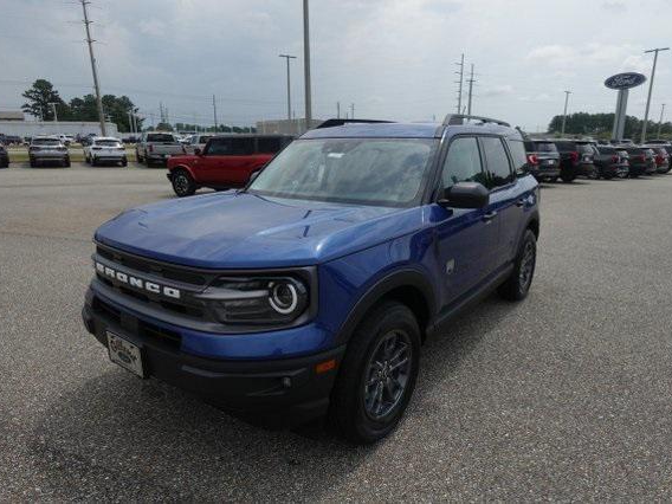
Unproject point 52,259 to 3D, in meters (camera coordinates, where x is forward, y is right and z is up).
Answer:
(6.88, -3.87, -0.10)

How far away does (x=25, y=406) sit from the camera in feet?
10.7

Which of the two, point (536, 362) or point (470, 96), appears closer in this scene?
point (536, 362)

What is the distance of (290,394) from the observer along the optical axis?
2.27m

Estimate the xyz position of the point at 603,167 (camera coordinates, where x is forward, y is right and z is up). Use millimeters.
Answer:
(23692, 12921, 4078)

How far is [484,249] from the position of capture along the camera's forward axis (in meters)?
3.92

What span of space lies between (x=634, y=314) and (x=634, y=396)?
192 centimetres

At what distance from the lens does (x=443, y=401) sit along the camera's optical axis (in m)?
3.33

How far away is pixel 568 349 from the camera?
13.6 feet

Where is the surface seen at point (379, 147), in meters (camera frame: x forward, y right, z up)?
(3.68, 0.32, 0.78)

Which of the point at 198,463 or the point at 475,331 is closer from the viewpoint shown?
the point at 198,463

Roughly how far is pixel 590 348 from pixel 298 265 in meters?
3.10

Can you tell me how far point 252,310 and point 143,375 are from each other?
30.2 inches

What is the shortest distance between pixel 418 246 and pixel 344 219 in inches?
19.7

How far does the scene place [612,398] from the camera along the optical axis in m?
3.36

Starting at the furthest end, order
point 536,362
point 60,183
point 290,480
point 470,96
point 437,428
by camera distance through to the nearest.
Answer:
point 470,96 > point 60,183 > point 536,362 > point 437,428 > point 290,480

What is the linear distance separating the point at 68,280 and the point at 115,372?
2.72 meters

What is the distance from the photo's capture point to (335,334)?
2391mm

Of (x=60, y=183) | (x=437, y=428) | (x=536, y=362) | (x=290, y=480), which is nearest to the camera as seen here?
(x=290, y=480)

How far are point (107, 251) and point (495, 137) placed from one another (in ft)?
11.2

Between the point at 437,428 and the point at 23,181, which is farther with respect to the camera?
the point at 23,181

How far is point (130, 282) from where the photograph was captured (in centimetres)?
264

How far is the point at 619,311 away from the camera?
5.05 metres
